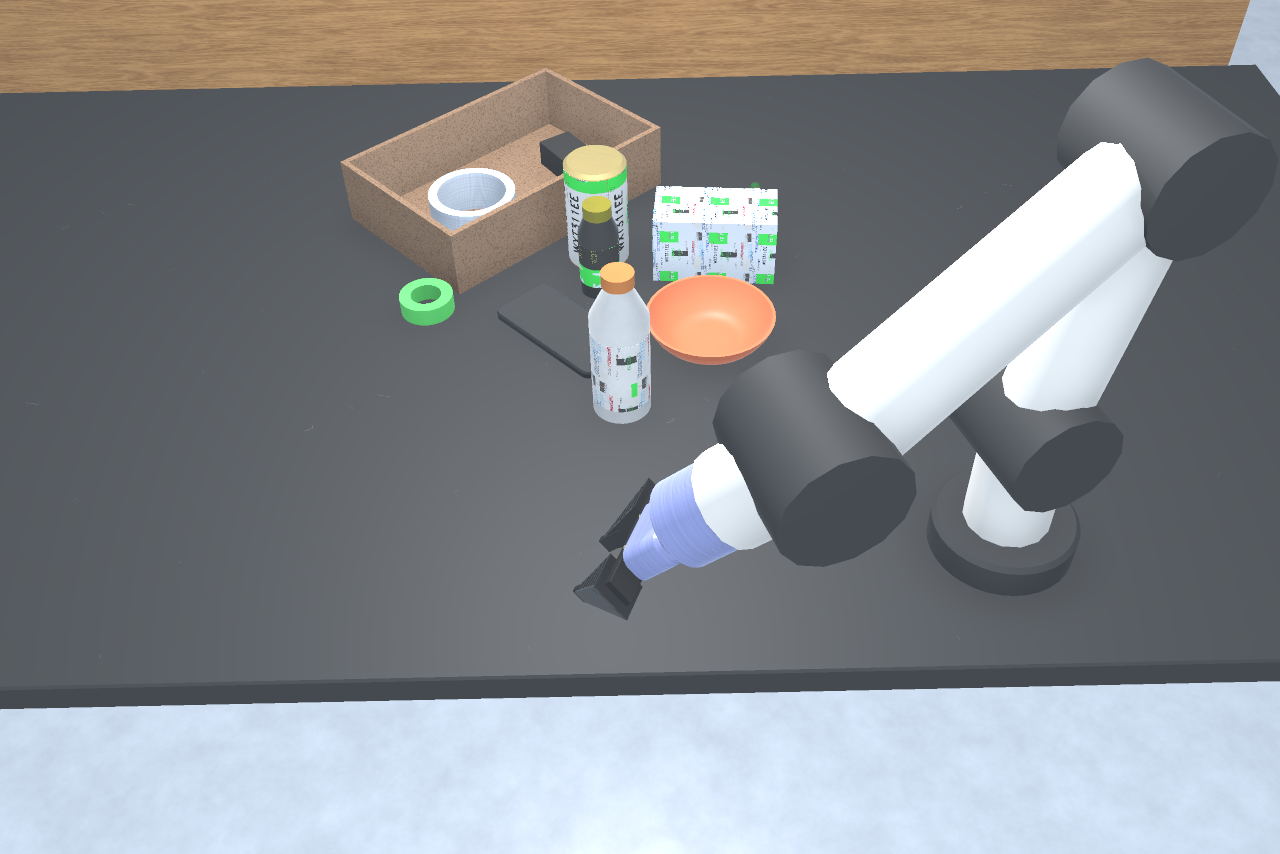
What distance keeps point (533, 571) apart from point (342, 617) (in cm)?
16.0

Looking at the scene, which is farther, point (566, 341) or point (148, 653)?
point (566, 341)

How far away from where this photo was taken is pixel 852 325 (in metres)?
1.264

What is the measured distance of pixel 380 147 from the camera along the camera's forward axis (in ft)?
4.549

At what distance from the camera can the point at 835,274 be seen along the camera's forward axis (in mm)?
1326

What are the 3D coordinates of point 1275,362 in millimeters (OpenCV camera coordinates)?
(624, -63, 1212)

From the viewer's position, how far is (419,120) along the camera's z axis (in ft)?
5.160

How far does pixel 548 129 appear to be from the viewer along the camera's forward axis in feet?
5.071

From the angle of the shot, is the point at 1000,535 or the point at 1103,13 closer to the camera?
the point at 1000,535

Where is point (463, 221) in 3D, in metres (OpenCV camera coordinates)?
(-0.191, -0.222, 1.332)

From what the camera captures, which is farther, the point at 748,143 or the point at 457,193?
the point at 748,143

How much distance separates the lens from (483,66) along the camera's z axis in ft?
5.661

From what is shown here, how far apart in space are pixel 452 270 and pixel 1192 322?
2.505 feet

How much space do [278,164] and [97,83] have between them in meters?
0.429

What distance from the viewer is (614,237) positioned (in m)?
1.258

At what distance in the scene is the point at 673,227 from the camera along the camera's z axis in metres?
1.274

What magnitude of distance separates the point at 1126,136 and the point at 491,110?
0.870 metres
